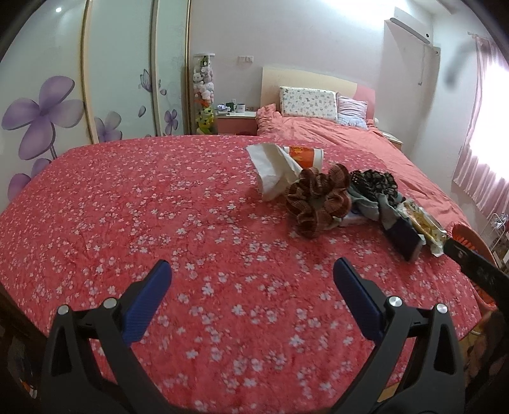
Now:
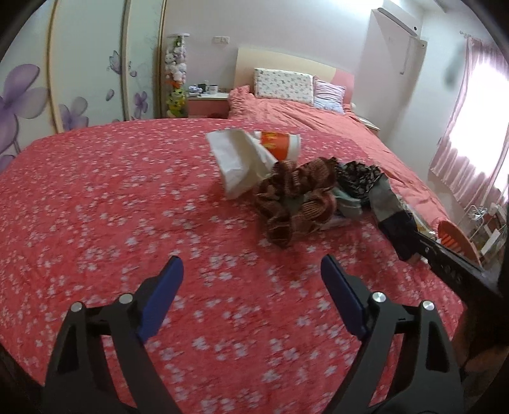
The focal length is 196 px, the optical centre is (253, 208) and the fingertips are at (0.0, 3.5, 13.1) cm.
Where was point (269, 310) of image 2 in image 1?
[297, 285]
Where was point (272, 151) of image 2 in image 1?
[299, 162]
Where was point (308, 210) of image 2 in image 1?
[328, 206]
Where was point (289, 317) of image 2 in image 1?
[312, 292]
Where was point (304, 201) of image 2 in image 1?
[325, 199]
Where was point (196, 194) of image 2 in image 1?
[236, 197]
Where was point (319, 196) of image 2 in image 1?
[337, 195]
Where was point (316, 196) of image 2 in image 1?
[334, 194]
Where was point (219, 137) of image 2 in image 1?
[255, 149]
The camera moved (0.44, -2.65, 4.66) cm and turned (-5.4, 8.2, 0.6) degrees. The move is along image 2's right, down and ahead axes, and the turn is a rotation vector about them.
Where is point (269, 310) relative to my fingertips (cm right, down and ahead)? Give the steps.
Same point in image 1: (297, 285)
Lens distortion: too large to triangulate
Depth by eye ~ 15.2 cm
Right of the camera ~ 1.4 cm
Down from the camera ~ 8.7 cm
Offset = (right, down, depth) - fingertips = (1.4, 8.7, 15.2) - (0.0, 3.5, 13.1) = (1.4, 5.2, 2.1) cm
Would closing now pinch that exact spot? no
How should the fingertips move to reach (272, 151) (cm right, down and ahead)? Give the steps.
Same point in image 1: (299, 162)
Lens distortion: small
Corrected for the turn = (299, 162) rotated by (5.4, -8.2, -0.6) degrees = (270, 143)
Disparity in y = 143 - 151 = -8 px, too small to triangulate
Depth by eye ~ 29.8 cm
Right of the camera ~ 3.0 cm
Down from the camera ~ -9.0 cm
Offset = (right, down, depth) - fingertips = (3.0, -9.0, 29.8) - (0.0, 3.5, 13.1) = (3.0, -12.5, 16.7) cm
Would closing now pinch that exact spot? no
